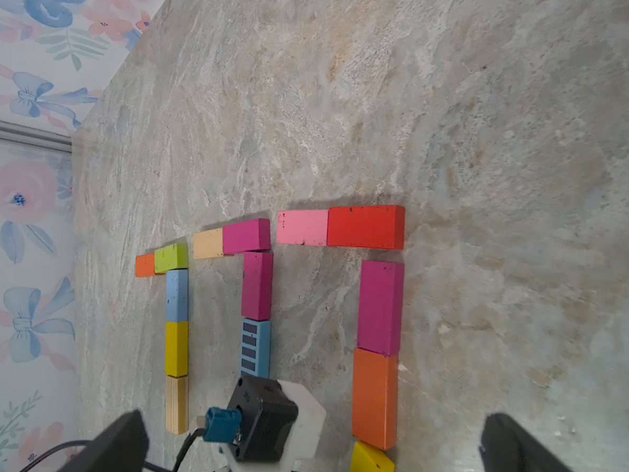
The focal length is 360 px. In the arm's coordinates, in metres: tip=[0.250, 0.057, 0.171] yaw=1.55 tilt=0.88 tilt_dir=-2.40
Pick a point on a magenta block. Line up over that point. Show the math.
Magenta block: at (255, 300)
Spot straight below the gripper: (496, 347)
Gap right in the image ≈ -0.212 m
Gap up in the image ≈ 0.020 m
Image right, in the arm's axes = (cos(yaw), sin(yaw)) = (cos(1.55), sin(1.55)) = (0.021, 1.000)
Image up, in the arm's axes = (-sin(yaw), cos(yaw)) = (-1.000, 0.021)
Move = gap right × image right + gap up × image up = -0.212 × (0.021, 1.000) + 0.020 × (-1.000, 0.021) = (-0.024, -0.212) m
Goal = tip + move = (0.250, 0.057) + (-0.024, -0.212) = (0.226, -0.155) m
Distance to move = √((-0.024)² + (-0.212)²) = 0.213 m
Lined up before the move (within 0.02 m)? 0.213 ≥ 0.02, so no
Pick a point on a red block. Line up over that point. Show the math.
Red block: at (361, 226)
Spot straight below the gripper: (496, 347)
Gap right in the image ≈ -0.088 m
Gap up in the image ≈ 0.076 m
Image right, in the arm's axes = (cos(yaw), sin(yaw)) = (cos(1.55), sin(1.55)) = (0.021, 1.000)
Image up, in the arm's axes = (-sin(yaw), cos(yaw)) = (-1.000, 0.021)
Move = gap right × image right + gap up × image up = -0.088 × (0.021, 1.000) + 0.076 × (-1.000, 0.021) = (-0.078, -0.086) m
Goal = tip + move = (0.250, 0.057) + (-0.078, -0.086) = (0.172, -0.029) m
Distance to move = √((-0.078)² + (-0.086)²) = 0.116 m
Lined up before the move (within 0.02 m)? 0.116 ≥ 0.02, so no
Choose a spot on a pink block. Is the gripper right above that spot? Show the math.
Pink block: at (379, 319)
Spot straight below the gripper: (496, 347)
Gap right in the image ≈ -0.074 m
Gap up in the image ≈ 0.011 m
Image right, in the arm's axes = (cos(yaw), sin(yaw)) = (cos(1.55), sin(1.55)) = (0.021, 1.000)
Image up, in the arm's axes = (-sin(yaw), cos(yaw)) = (-1.000, 0.021)
Move = gap right × image right + gap up × image up = -0.074 × (0.021, 1.000) + 0.011 × (-1.000, 0.021) = (-0.013, -0.074) m
Goal = tip + move = (0.250, 0.057) + (-0.013, -0.074) = (0.237, -0.017) m
Distance to move = √((-0.013)² + (-0.074)²) = 0.075 m
Lined up (within 0.02 m)? 0.075 ≥ 0.02, so no
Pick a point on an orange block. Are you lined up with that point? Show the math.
Orange block: at (376, 370)
Spot straight below the gripper: (496, 347)
Gap right in the image ≈ -0.079 m
Gap up in the image ≈ -0.023 m
Image right, in the arm's axes = (cos(yaw), sin(yaw)) = (cos(1.55), sin(1.55)) = (0.021, 1.000)
Image up, in the arm's axes = (-sin(yaw), cos(yaw)) = (-1.000, 0.021)
Move = gap right × image right + gap up × image up = -0.079 × (0.021, 1.000) + (-0.023) × (-1.000, 0.021) = (0.021, -0.079) m
Goal = tip + move = (0.250, 0.057) + (0.021, -0.079) = (0.271, -0.022) m
Distance to move = √(0.021² + (-0.079)²) = 0.082 m
Lined up (within 0.02 m)? 0.082 ≥ 0.02, so no
